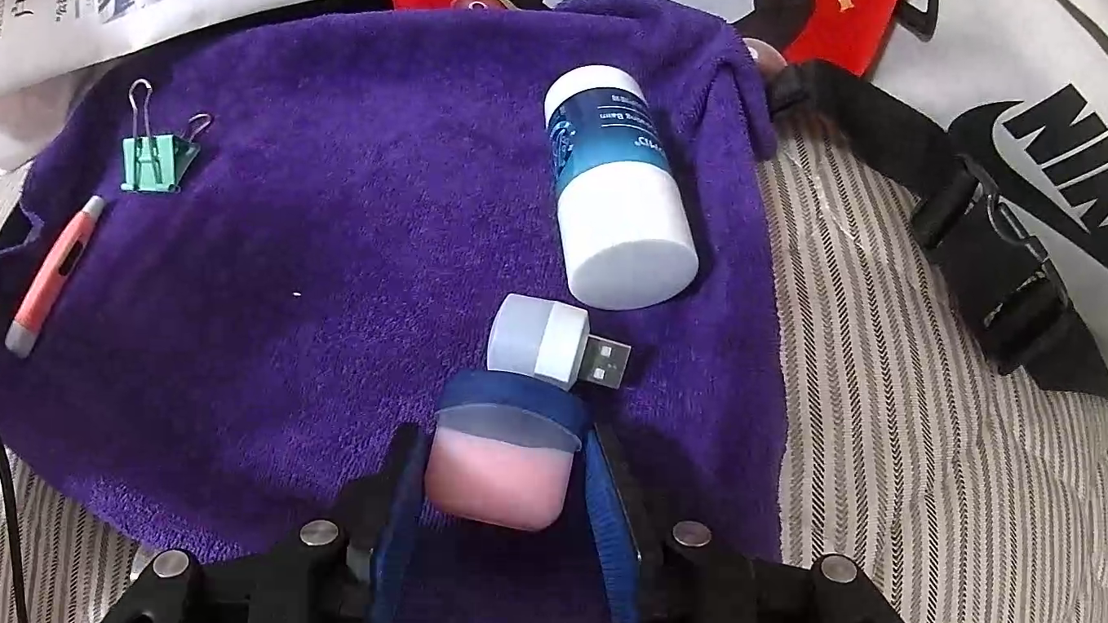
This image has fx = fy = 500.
Q: Is a small cleared corner of the counter enough for the blue-and-white tube if it's enough for the frosted lid?
A: no
Q: If one were laid flat on top of the other, which could completely hide the other from above, the blue-and-white tube or the frosted lid?
A: the blue-and-white tube
